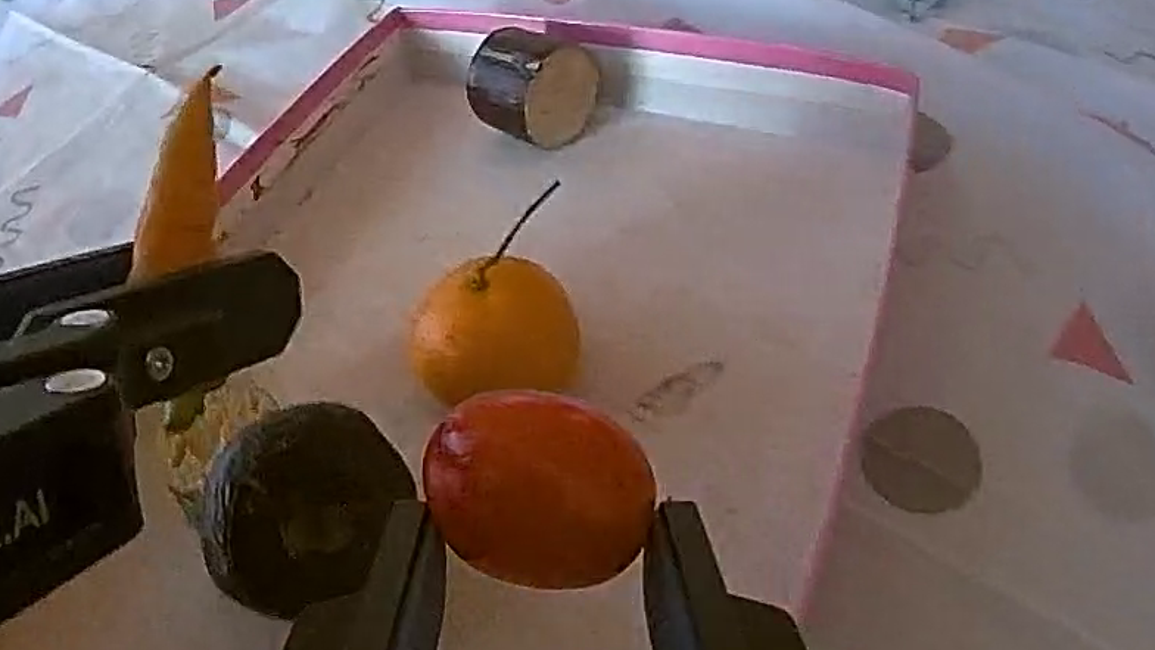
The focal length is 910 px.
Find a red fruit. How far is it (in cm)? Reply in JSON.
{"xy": [541, 490], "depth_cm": 11.1}
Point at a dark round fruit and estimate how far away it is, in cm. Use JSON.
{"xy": [304, 490], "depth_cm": 17.9}
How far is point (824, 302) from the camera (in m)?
0.232
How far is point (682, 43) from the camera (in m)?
0.282
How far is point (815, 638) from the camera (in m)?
0.174
